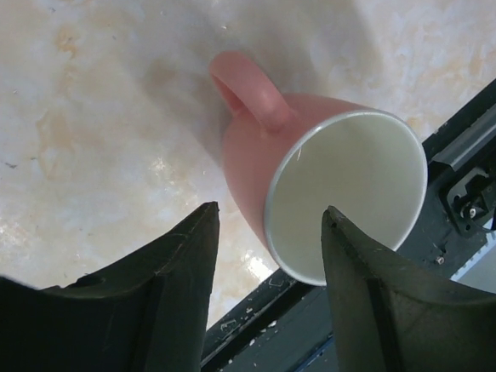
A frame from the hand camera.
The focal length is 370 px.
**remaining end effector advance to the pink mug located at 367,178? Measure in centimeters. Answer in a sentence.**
Along where the gripper points, the separation between its tips and the pink mug located at 367,178 is 3.8cm.

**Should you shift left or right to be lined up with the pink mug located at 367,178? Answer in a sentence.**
To center on the pink mug located at 367,178, the arm must translate right.

